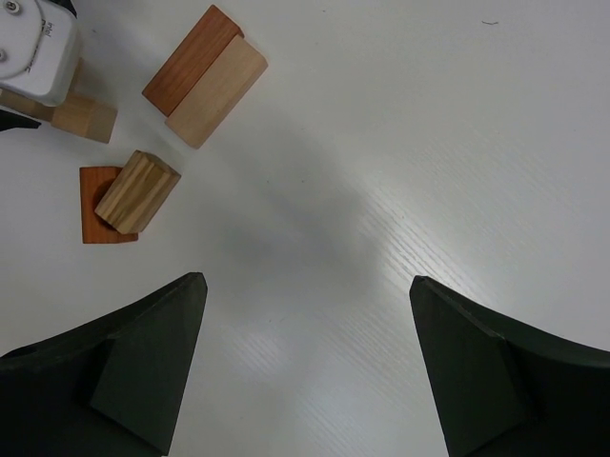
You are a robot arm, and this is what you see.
Of two statements, 'the arch block at pixel (100, 224) is left of the centre' and 'the arch block at pixel (100, 224) is right of the centre', which is true, the second or the first?
=> the first
A vertical line sweeps across the photo from right to left. Which does it reach last, the arch block at pixel (100, 224) or the tan bar at pixel (218, 91)?
=> the arch block
